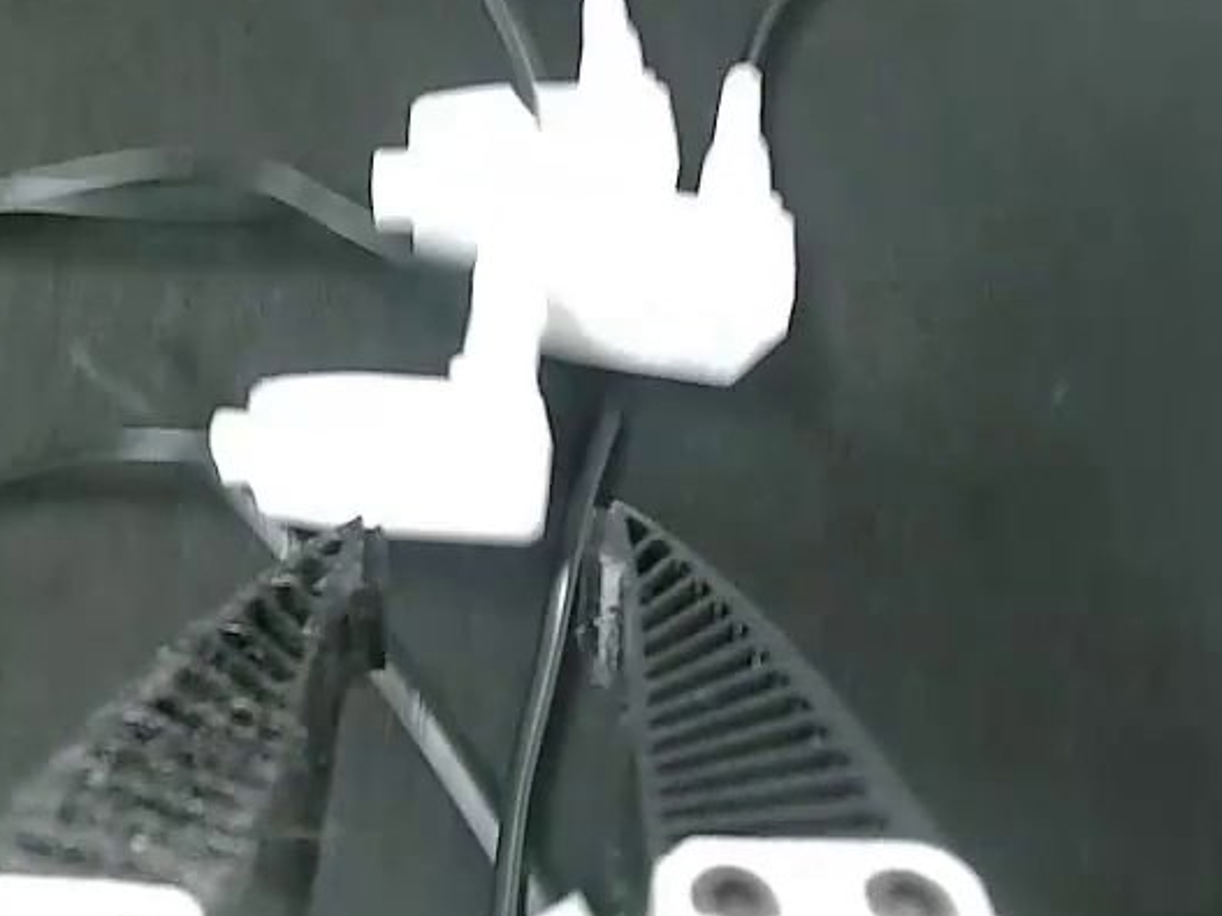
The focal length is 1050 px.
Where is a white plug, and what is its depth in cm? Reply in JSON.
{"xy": [666, 279], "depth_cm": 18.2}
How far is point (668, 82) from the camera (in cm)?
21.8
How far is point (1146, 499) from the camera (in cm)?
20.0
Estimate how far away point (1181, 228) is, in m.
0.21
